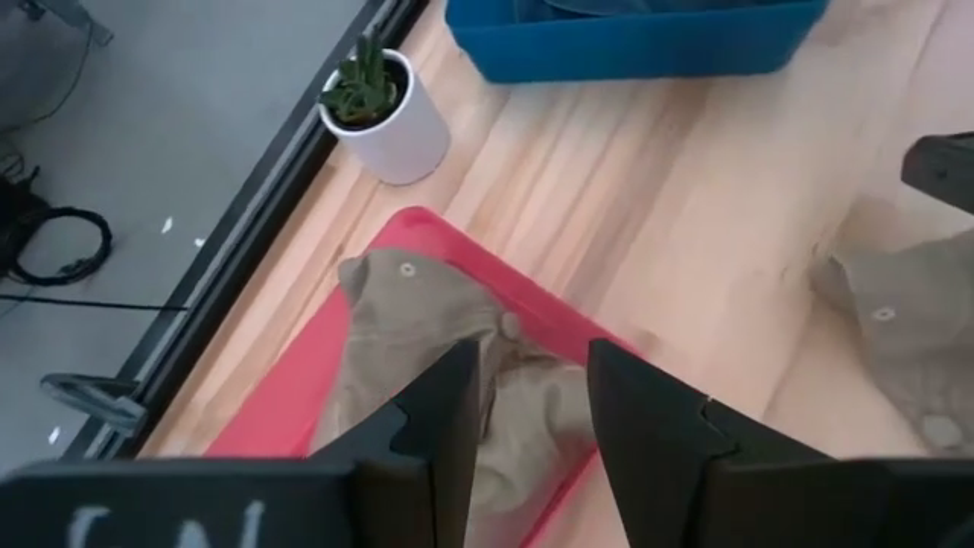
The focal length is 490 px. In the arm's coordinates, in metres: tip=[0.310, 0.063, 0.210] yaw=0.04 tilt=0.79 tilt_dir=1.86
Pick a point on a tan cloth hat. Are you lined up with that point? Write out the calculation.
Tan cloth hat: at (904, 289)
Where the gripper would land if it went straight down: (597, 446)
Error right in the picture: about 0.165 m
Error up in the picture: about 0.067 m
Picture right, in the arm's axes = (cos(yaw), sin(yaw)) = (cos(0.04), sin(0.04)) = (0.999, 0.040)
Picture up, in the arm's axes = (-sin(yaw), cos(yaw)) = (-0.040, 0.999)
Move = error right * picture right + error up * picture up = 0.165 * (0.999, 0.040) + 0.067 * (-0.040, 0.999) = (0.162, 0.074) m
New position = tip + move = (0.310, 0.063) + (0.162, 0.074) = (0.472, 0.137) m
Distance to move = sqrt(0.162^2 + 0.074^2) = 0.178 m
Lined up (within 0.02 m)? 0.178 >= 0.02, so no
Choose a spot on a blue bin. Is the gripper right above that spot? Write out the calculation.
Blue bin: at (528, 44)
Where the gripper would land if it went straight down: (597, 446)
Error right in the picture: about -0.021 m
Error up in the picture: about 0.273 m
Picture right, in the arm's axes = (cos(yaw), sin(yaw)) = (cos(0.04), sin(0.04)) = (0.999, 0.040)
Picture up, in the arm's axes = (-sin(yaw), cos(yaw)) = (-0.040, 0.999)
Move = error right * picture right + error up * picture up = -0.021 * (0.999, 0.040) + 0.273 * (-0.040, 0.999) = (-0.032, 0.272) m
New position = tip + move = (0.310, 0.063) + (-0.032, 0.272) = (0.278, 0.335) m
Distance to move = sqrt((-0.032)^2 + 0.272^2) = 0.274 m
Lined up (within 0.02 m)? 0.274 >= 0.02, so no
